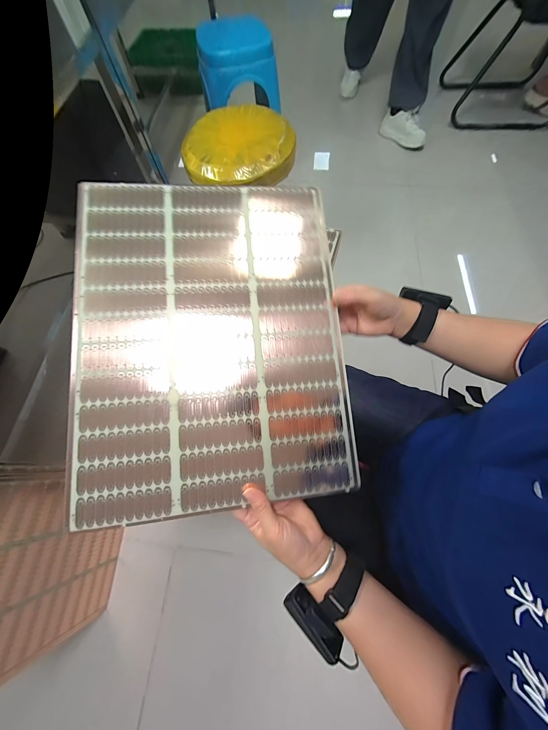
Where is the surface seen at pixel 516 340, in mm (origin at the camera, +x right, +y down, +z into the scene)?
(320, -32, 338)

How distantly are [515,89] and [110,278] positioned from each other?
8.652 ft

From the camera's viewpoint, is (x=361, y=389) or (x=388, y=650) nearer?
(x=388, y=650)

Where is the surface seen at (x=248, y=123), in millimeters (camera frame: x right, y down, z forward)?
(-70, -653, 693)

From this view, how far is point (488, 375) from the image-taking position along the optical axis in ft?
1.23

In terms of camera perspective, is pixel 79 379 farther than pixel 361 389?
No

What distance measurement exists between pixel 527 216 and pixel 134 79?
2.40m

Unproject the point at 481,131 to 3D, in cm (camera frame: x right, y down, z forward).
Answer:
(113.3, -127.2, 139.5)

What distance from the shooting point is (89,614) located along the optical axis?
637 mm

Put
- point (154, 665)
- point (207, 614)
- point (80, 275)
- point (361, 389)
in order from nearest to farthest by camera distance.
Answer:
point (80, 275) < point (361, 389) < point (154, 665) < point (207, 614)

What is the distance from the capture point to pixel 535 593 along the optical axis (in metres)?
0.17

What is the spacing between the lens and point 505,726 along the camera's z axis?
0.17 metres

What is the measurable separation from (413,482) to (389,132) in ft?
5.67

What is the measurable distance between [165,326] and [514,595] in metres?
0.40

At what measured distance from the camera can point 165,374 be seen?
0.33m

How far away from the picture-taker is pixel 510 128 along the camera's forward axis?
138.7cm

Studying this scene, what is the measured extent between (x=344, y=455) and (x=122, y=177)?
111.3 cm

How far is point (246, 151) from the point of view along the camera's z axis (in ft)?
2.18

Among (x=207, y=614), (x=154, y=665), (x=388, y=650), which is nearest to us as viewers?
(x=388, y=650)

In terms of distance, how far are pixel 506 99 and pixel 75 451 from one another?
9.198 ft

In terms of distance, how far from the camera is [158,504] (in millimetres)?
295

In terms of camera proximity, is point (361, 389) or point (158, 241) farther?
point (361, 389)

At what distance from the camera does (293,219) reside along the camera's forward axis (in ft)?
1.24
